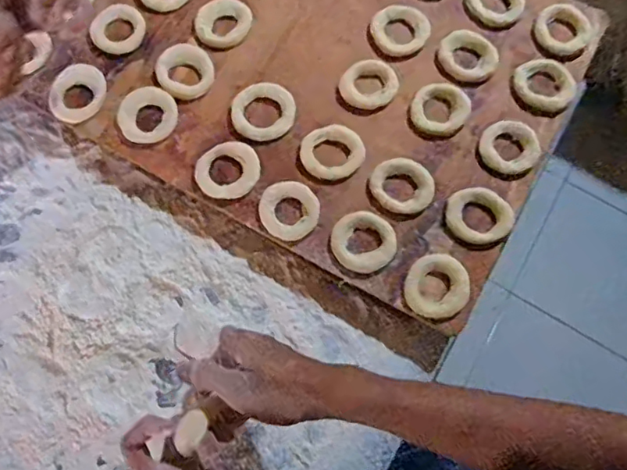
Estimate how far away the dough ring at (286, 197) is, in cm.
55.2
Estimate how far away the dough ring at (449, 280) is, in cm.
52.9
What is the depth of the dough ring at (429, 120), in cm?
57.8
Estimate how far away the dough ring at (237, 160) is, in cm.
56.8
